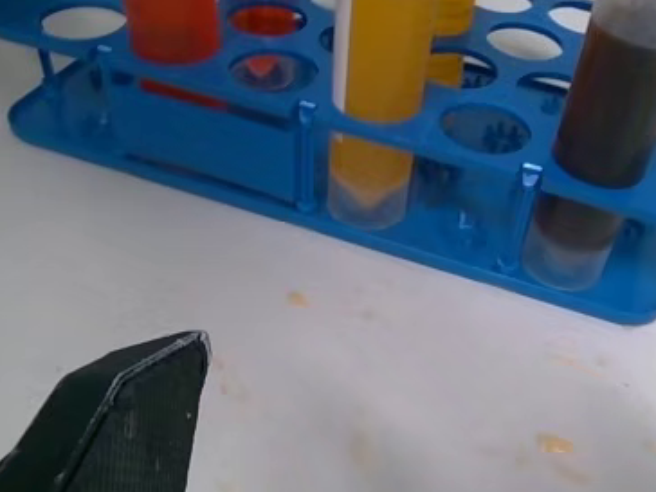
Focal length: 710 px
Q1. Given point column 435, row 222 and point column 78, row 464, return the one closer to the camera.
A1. Point column 78, row 464

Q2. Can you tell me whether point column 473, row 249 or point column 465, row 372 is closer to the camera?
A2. Point column 465, row 372

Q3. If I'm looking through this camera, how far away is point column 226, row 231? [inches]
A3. 9.6 in

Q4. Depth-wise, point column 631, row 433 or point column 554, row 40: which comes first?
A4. Point column 631, row 433

